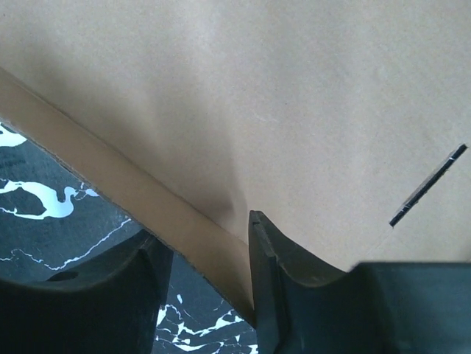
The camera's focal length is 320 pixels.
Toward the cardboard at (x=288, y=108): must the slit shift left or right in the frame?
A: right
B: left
B
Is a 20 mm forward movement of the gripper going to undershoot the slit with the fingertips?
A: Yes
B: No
A
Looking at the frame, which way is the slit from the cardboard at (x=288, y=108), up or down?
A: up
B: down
B
